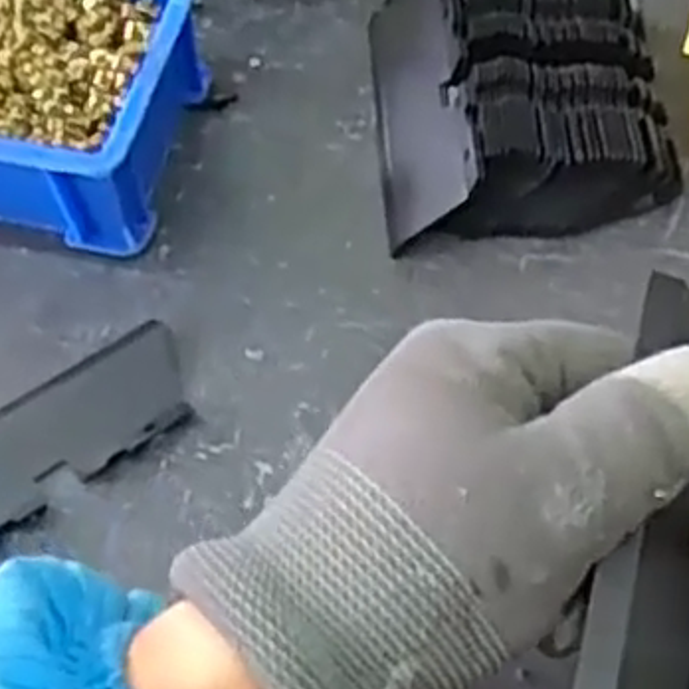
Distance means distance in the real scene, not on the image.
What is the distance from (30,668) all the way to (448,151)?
0.25m

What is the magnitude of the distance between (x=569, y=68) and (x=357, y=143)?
3.28 inches

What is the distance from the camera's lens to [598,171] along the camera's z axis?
1.380ft

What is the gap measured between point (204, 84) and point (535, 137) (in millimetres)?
137

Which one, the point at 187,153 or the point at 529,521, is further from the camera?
the point at 187,153

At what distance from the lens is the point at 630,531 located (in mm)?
250

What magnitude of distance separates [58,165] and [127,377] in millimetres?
74

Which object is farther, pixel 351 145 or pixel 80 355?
pixel 351 145

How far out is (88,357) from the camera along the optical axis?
16.49 inches

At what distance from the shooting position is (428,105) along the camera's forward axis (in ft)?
1.47

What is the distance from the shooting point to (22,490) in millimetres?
392

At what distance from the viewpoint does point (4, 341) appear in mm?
424

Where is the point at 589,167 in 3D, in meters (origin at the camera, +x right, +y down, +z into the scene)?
(0.084, -0.061, 0.419)

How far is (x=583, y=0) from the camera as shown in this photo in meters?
0.45

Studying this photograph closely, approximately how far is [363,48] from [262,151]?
0.06m

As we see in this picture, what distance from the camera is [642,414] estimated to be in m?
0.25

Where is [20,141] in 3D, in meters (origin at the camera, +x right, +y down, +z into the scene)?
(-0.109, -0.068, 0.408)

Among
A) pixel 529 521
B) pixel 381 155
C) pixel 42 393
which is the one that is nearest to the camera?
pixel 529 521

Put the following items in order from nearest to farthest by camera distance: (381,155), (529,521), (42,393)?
(529,521) < (42,393) < (381,155)

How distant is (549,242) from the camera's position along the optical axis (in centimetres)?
43.5

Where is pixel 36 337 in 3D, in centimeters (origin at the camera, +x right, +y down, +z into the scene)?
(-10.7, -0.3, 42.4)
